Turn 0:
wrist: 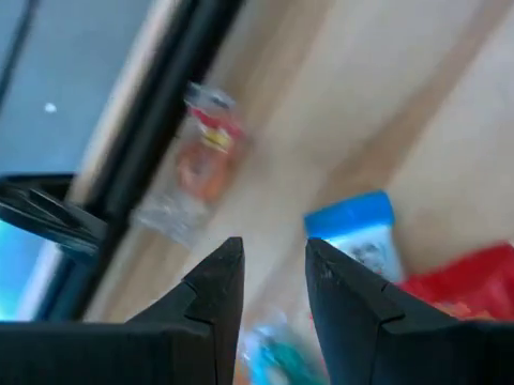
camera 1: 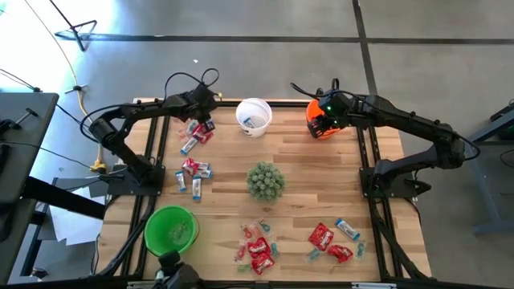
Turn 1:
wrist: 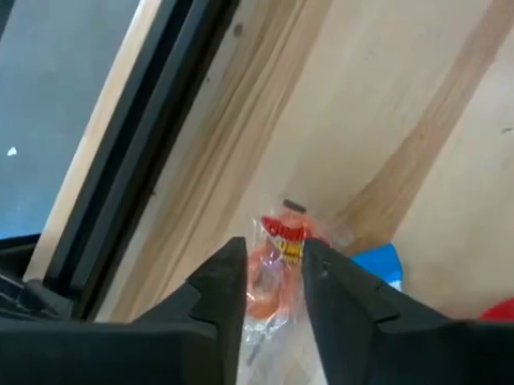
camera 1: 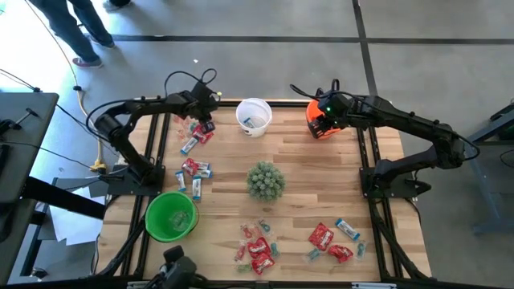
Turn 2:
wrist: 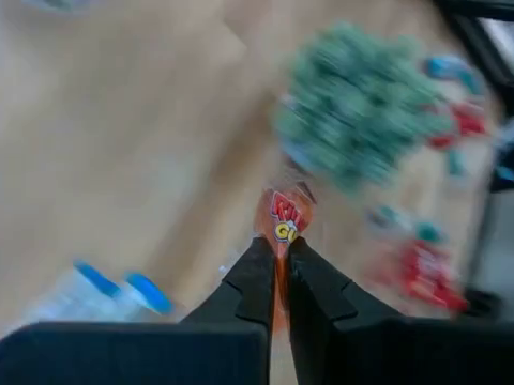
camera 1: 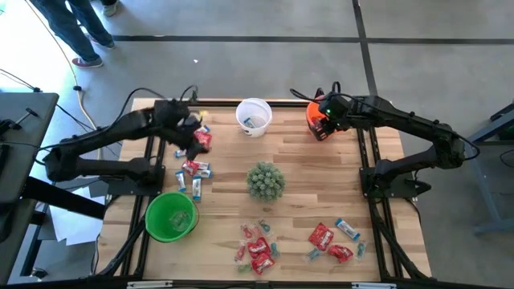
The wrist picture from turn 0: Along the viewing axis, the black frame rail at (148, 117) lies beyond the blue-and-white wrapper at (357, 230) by 0.9 inches.
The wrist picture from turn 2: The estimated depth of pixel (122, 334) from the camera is 1.3 inches.
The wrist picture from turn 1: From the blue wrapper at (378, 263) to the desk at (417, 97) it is 2.4 inches.
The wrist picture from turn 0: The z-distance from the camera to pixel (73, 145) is 52.6 inches.
